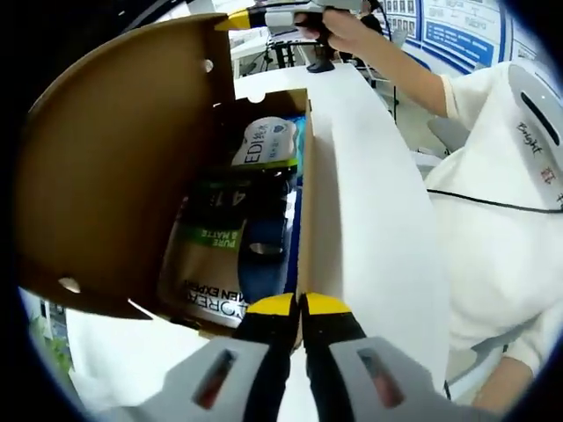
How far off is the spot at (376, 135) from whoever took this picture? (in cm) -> Approximately 28.1 cm
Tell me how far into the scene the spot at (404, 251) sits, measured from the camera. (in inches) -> Approximately 7.2 in
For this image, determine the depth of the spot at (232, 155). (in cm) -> Approximately 22.5 cm
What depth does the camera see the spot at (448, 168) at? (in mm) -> Approximately 232 mm
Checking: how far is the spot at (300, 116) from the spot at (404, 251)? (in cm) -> Approximately 22.8 cm
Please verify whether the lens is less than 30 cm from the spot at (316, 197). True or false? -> True
